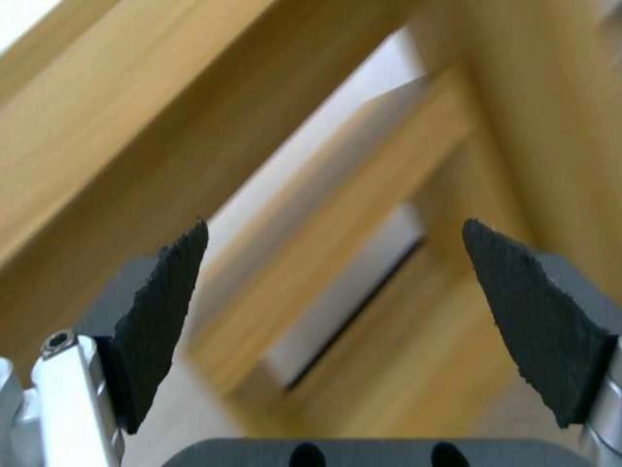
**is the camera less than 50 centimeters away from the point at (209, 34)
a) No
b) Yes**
b

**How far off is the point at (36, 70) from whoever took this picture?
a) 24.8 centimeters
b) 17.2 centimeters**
a

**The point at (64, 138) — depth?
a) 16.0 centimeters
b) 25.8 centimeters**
b

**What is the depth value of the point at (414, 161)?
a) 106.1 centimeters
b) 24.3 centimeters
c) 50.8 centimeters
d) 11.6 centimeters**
c

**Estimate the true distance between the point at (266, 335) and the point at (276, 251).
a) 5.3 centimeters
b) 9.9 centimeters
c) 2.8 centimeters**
b

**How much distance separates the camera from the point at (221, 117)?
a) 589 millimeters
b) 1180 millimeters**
a

